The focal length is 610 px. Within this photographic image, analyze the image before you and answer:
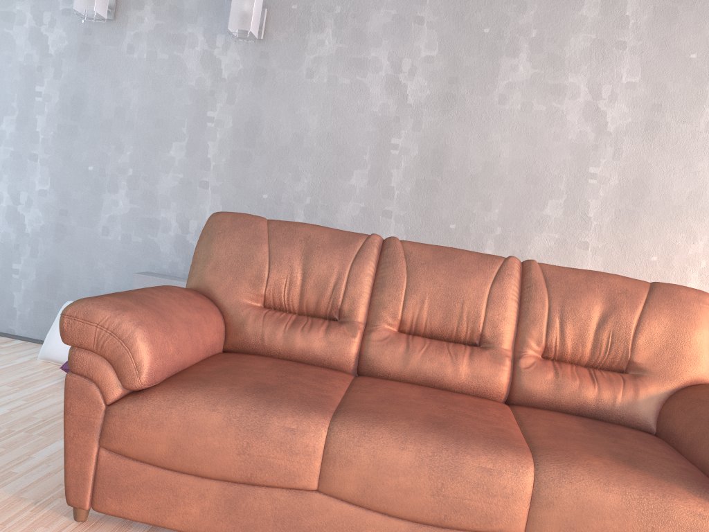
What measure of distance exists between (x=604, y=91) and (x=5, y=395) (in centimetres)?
323

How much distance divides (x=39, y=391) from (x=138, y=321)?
1414mm

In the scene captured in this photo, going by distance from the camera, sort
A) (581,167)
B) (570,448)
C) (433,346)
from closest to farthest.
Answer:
(570,448) < (433,346) < (581,167)

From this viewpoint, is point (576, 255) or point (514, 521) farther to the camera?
point (576, 255)

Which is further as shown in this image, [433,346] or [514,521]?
[433,346]

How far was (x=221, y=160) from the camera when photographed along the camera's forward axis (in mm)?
3460

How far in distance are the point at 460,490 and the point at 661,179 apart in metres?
2.29

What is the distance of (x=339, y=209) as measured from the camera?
3389mm

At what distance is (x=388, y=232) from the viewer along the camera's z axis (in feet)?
11.0

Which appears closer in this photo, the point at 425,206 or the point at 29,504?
the point at 29,504

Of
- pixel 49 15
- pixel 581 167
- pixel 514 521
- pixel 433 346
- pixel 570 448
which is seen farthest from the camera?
pixel 49 15

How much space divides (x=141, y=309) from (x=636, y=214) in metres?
2.54

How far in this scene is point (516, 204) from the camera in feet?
10.7

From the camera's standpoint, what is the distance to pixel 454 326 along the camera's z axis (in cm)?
230

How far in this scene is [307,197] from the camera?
3.41 metres

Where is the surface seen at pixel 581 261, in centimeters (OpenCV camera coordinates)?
(120, -2, 324)

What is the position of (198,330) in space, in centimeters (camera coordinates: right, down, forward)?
(-53, 22, 210)

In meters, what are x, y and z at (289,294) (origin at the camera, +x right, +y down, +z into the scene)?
(-0.25, 0.11, 2.39)

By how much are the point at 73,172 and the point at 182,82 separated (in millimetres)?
833

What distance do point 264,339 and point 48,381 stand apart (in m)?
1.39

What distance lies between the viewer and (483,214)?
3.30 meters

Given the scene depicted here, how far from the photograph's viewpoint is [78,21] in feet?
11.6

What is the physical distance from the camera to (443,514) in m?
1.61
